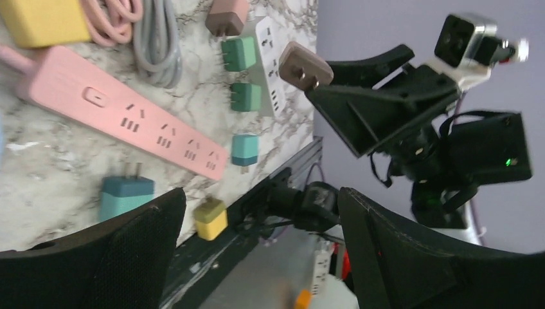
Is the gripper going to be short of the pink power strip located at [65, 84] even after moving 0.04 metres in the direction it points?
[A] No
[B] Yes
[B] Yes
Along the approach direction, how far is the white power strip located at [258, 28] past the fingertips?
[A] 0.50 metres
[B] 0.31 metres
[B] 0.31 metres
What's the approach distance from the fingertips to the yellow cube located at [211, 212]?
[A] 0.10 metres
[B] 0.06 metres
[C] 0.03 metres
[D] 0.02 metres
[A] 0.10 metres
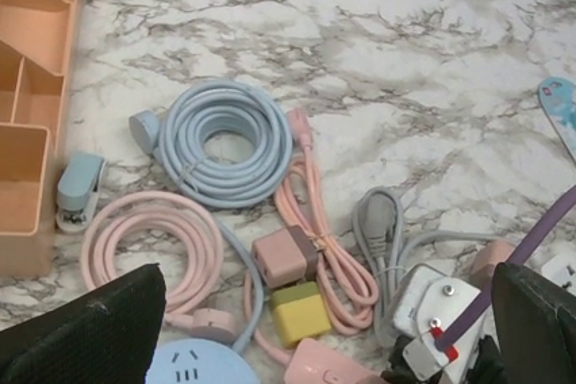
Is the gripper going to be short of the pink power strip located at [321, 375] even after moving 0.05 metres in the direction it points?
[A] No
[B] Yes
[B] Yes
Along the approach direction, how far is the yellow cube located at [298, 303] past the fingertips?
[A] 0.17 metres
[B] 0.35 metres
[A] 0.17 metres
